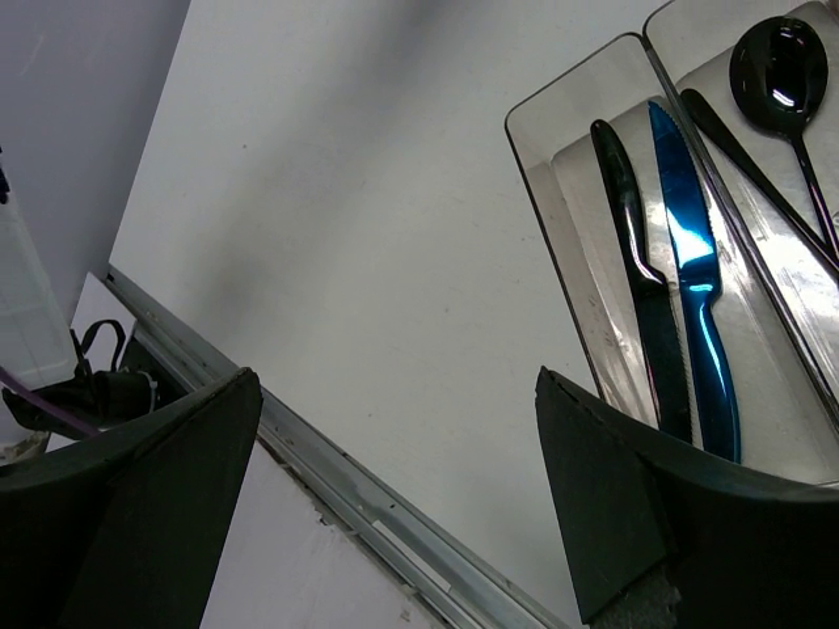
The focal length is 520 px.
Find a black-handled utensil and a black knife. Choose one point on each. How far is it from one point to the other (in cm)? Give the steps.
Black-handled utensil: pixel (700, 110), depth ≈ 27.8 cm
Black knife: pixel (648, 282), depth ≈ 28.1 cm
Gap across the image ≈ 9.8 cm
Depth gap = 28.1 - 27.8 = 0.3 cm
Total distance = √(gap across the image² + depth gap²) = √(9.8² + 0.3²) = 9.8 cm
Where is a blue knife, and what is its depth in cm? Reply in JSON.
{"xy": [691, 236], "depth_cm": 27.0}
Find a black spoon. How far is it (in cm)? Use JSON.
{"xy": [779, 59], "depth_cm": 24.7}
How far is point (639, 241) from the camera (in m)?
0.286
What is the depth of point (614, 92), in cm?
31.1
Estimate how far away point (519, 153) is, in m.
0.345
